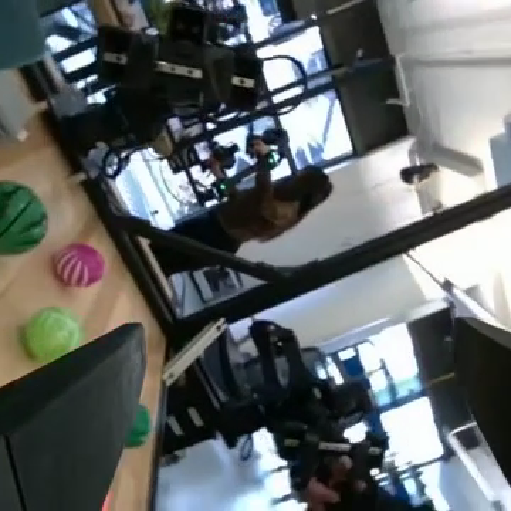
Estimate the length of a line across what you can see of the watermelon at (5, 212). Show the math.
True size: about 6.1 cm
Opposite edges: (5, 180), (5, 254)
Size in pixels = 254 - 180 = 74 px
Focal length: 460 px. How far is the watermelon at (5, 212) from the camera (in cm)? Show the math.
Depth = focal length * true size / size in pixels = 460 * 6.1 / 74 = 37.9 cm
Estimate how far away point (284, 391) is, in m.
0.923
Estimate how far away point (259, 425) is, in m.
0.943
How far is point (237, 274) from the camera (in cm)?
84.3
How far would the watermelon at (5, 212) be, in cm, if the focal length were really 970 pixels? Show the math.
Depth = focal length * true size / size in pixels = 970 * 6.1 / 74 = 80.0 cm
